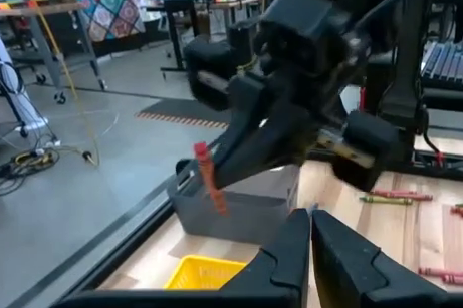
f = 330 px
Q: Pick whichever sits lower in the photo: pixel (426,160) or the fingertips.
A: The fingertips.
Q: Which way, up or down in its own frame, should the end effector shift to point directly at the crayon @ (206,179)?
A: down
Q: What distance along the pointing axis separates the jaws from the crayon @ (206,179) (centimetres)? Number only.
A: 10.9
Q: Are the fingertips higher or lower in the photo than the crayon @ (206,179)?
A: Lower.
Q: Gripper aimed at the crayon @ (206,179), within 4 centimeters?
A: No.
